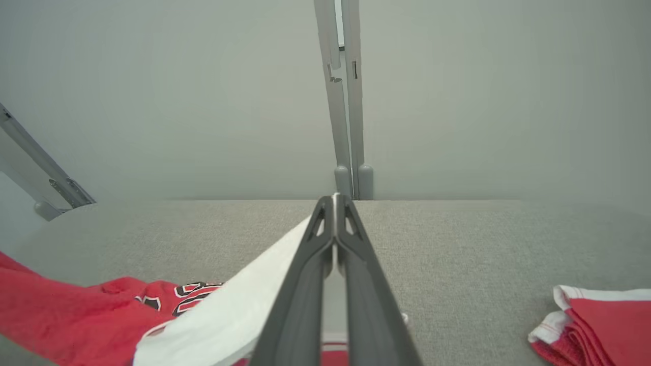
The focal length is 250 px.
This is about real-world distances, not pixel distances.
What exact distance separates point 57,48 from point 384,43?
0.773m

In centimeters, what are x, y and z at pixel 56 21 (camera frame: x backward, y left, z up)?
(-52.5, 61.0, 36.7)

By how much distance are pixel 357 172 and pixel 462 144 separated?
10.63 inches

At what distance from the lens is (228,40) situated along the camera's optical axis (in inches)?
20.64

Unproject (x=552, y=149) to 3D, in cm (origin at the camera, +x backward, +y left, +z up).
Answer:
(-58.2, -54.4, 7.8)

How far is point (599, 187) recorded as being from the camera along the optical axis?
0.627m

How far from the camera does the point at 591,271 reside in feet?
0.899

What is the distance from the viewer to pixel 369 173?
2.269ft

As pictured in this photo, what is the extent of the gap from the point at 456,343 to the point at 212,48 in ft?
2.139

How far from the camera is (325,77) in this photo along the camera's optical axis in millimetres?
549

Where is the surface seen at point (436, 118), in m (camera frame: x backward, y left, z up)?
(-0.575, -0.256, 0.146)

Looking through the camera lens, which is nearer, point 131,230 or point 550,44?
point 131,230

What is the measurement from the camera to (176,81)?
0.594m

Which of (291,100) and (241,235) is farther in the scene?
(291,100)

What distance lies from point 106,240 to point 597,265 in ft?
2.265

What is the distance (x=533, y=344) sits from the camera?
21.8cm

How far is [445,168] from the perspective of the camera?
2.148 feet

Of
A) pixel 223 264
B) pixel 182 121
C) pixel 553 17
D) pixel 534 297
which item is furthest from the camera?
pixel 182 121

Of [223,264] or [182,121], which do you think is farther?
[182,121]

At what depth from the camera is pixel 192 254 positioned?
35.2cm

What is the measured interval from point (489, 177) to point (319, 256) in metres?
0.724

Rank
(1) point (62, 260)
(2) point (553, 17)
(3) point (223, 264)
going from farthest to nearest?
(2) point (553, 17) → (1) point (62, 260) → (3) point (223, 264)

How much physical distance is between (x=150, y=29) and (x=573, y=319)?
0.810 metres
